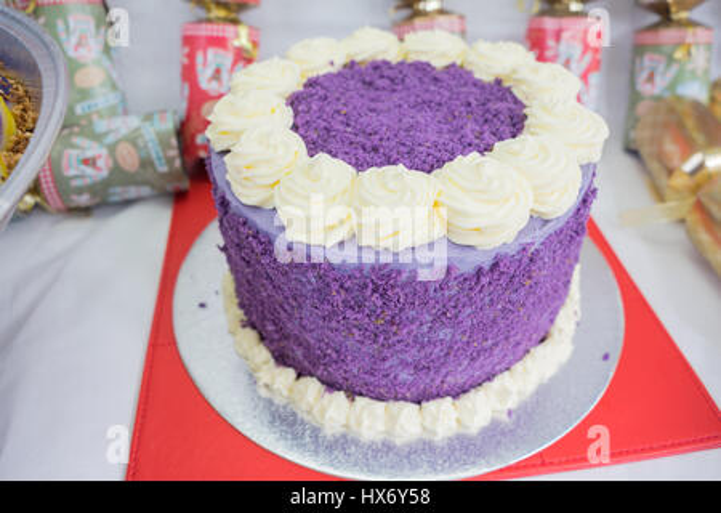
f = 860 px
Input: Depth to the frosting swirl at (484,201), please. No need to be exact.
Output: Around 39 cm.
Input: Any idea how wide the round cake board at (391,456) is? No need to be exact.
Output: Something like 22 cm.
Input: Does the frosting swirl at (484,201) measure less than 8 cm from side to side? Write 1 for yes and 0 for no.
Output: 1
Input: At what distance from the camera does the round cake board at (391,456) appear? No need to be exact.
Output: Approximately 44 cm.
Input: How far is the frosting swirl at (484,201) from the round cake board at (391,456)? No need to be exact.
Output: Estimated: 14 cm.
